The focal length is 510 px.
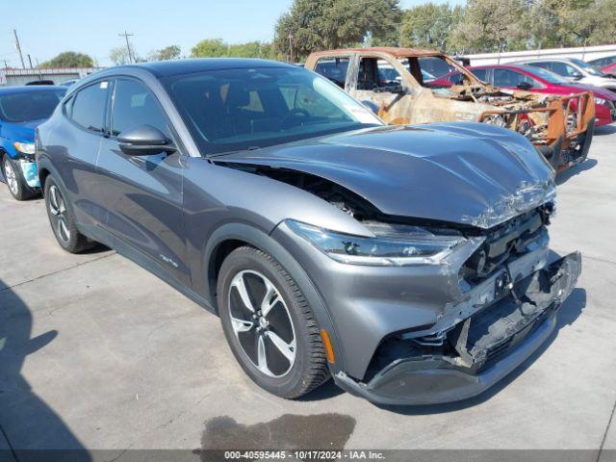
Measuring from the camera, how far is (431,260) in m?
2.15

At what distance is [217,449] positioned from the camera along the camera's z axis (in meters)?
2.45

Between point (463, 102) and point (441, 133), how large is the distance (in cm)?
468

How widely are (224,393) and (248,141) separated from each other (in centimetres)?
150

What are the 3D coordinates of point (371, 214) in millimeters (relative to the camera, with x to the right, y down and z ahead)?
(297, -79, 2396)

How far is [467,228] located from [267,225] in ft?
3.01

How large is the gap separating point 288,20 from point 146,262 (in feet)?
157

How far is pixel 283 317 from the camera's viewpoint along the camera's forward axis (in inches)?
99.7

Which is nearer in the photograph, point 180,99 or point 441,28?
point 180,99

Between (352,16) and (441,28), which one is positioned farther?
(441,28)

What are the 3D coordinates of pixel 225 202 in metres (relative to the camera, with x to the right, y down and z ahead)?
(-0.43, -0.15, 2.64)

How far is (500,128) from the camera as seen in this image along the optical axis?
3252 mm

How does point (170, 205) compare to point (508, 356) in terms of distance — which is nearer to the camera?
point (508, 356)

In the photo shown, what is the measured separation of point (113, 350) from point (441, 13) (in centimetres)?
8169

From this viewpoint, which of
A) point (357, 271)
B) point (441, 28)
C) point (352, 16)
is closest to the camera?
point (357, 271)

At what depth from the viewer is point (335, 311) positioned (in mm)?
2211

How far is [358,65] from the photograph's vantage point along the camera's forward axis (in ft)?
27.5

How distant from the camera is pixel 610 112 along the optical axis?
10883 mm

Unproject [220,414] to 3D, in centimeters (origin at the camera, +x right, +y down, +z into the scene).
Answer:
(-46, 97, 268)

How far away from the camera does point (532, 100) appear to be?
8.05 meters

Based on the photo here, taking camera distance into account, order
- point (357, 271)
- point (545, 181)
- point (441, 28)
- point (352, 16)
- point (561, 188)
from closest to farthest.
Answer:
1. point (357, 271)
2. point (545, 181)
3. point (561, 188)
4. point (352, 16)
5. point (441, 28)

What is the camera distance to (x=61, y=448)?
252cm

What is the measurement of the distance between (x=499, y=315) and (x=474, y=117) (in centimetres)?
500
